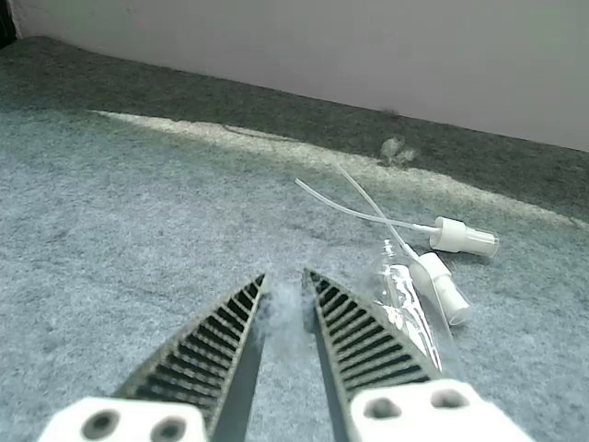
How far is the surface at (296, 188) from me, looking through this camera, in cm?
33.2 centimetres

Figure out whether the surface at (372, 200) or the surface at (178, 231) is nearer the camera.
the surface at (178, 231)

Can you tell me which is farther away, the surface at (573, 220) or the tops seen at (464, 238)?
the surface at (573, 220)

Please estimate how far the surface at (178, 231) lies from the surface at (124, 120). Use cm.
16.3 centimetres

